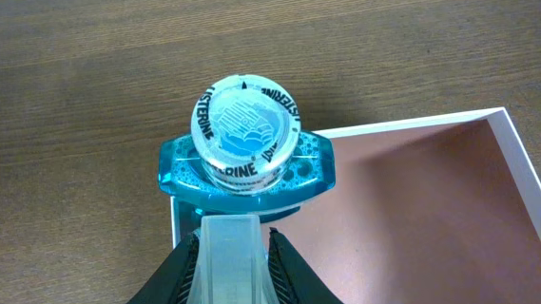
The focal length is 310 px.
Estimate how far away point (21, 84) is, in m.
0.303
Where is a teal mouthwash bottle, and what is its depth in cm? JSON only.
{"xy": [250, 166], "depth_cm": 8.6}
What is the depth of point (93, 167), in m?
0.271
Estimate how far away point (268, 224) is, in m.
0.247
